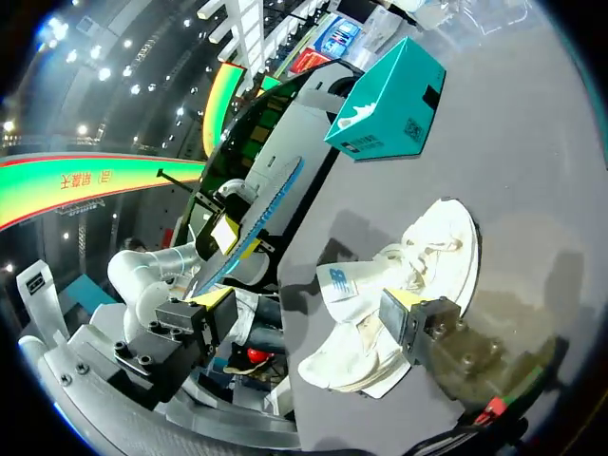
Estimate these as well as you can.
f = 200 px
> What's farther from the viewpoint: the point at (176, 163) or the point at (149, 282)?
the point at (176, 163)
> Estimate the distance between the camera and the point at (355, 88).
0.63 m
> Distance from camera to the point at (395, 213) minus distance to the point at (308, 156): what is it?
-2.13 m
